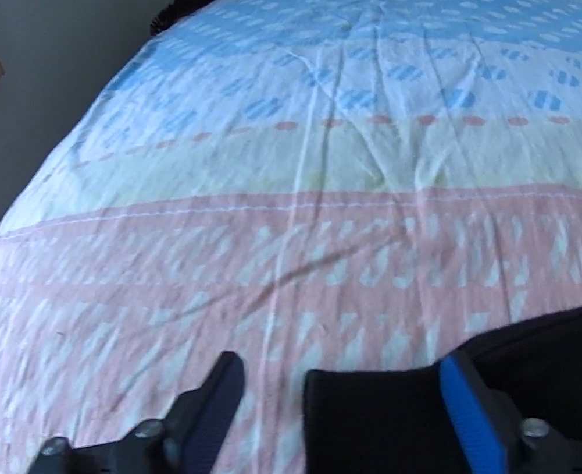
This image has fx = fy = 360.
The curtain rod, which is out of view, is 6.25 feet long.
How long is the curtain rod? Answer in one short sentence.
The curtain rod is 6.25 feet long.
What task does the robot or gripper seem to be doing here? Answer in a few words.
Handling a black cloth item
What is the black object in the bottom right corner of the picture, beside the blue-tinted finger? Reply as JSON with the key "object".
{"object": "black fabric item"}
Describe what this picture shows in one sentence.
A gripper's dark fingers are at the bottom of the view by a piece of black fabric, on a wrinkled bed covering with pink, pale and blue patterned bands.
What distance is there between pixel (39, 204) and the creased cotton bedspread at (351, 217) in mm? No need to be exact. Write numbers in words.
two hundred fifty-four millimetres
